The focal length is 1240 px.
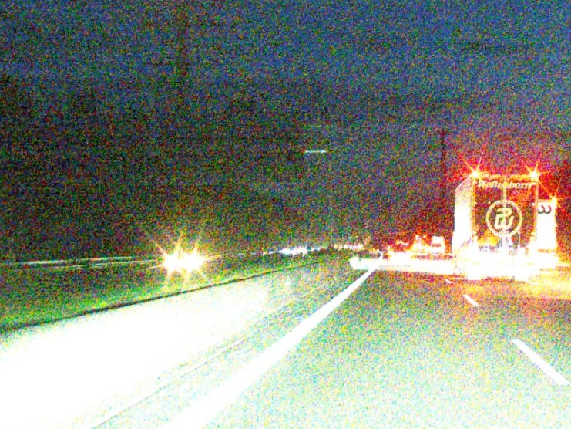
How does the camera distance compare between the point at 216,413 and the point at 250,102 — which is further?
the point at 250,102

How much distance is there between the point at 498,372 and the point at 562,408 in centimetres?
341

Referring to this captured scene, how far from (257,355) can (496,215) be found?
28.9m

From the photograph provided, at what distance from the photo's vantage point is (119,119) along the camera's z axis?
3158 inches

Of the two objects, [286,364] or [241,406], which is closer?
[241,406]

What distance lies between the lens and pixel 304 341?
2027cm

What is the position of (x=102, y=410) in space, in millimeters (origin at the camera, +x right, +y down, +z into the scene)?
(-1680, 1739, 11786)

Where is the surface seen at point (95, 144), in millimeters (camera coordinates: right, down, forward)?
(-11765, -4139, 79884)

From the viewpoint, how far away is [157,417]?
37.4 ft

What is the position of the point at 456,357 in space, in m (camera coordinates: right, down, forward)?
(2.37, 1.90, 17.13)

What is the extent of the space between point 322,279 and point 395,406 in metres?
33.3

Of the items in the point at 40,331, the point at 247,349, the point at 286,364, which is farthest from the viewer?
the point at 247,349

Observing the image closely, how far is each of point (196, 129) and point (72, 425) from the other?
2730 inches

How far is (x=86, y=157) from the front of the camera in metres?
79.7

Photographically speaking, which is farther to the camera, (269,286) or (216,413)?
(269,286)

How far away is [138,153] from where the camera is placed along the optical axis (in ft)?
258

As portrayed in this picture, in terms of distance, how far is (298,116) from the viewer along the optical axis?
79.4 meters

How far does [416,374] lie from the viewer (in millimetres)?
15006

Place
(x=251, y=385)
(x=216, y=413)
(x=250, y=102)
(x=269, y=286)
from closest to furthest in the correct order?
(x=216, y=413) → (x=251, y=385) → (x=269, y=286) → (x=250, y=102)

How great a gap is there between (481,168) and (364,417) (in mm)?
34959

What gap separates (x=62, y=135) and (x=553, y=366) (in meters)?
65.8

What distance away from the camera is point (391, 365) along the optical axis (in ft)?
53.2

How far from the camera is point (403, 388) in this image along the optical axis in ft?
44.7
